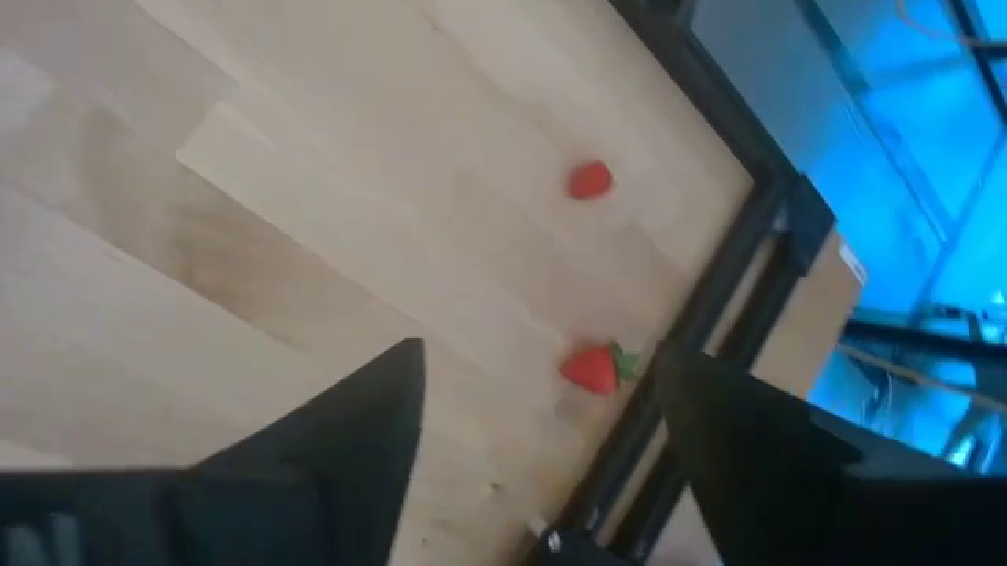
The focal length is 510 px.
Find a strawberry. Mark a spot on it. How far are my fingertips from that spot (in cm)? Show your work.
Where the fingertips would meet: at (554, 372), depth: about 10.9 cm
Strawberry: at (595, 368), depth: about 33.6 cm
Forward = object depth - fingertip depth = 33.6 - 10.9 = 22.7 cm
Right of the fingertips: about 4.9 cm
Down from the fingertips: about 3.6 cm
Straight-line distance = sqrt(forward^2 + right^2 + down^2) = sqrt(22.7^2 + 4.9^2 + 3.6^2) = 23.5 cm
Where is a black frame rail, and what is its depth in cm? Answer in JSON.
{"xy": [781, 198], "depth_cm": 40.3}
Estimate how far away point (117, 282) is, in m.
0.24
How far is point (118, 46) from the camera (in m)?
0.23
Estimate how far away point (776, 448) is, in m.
0.07
